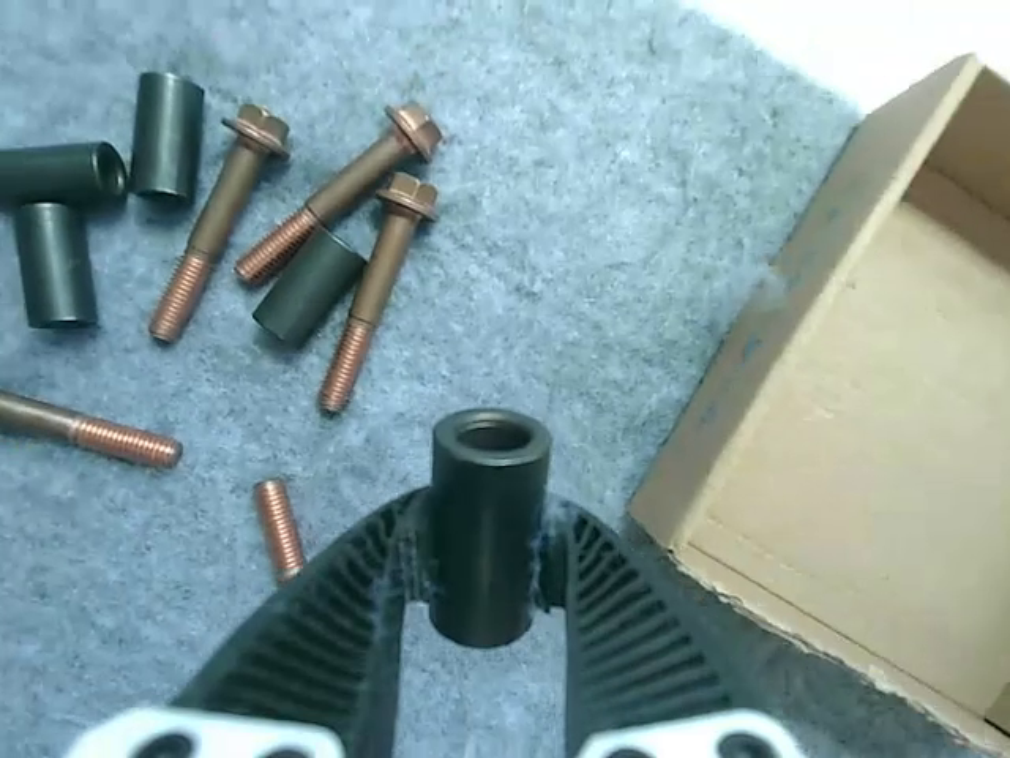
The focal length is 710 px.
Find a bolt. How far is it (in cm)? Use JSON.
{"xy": [261, 133], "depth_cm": 20.6}
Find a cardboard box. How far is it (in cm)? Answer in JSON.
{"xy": [829, 477], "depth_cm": 23.4}
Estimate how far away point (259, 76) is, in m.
0.220
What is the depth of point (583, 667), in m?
0.088
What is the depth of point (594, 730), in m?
0.079
